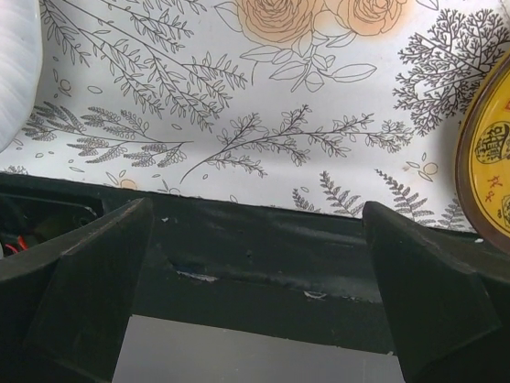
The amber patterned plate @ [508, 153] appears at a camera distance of 0.176 m.
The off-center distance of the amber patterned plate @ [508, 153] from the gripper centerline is 0.124 m right.
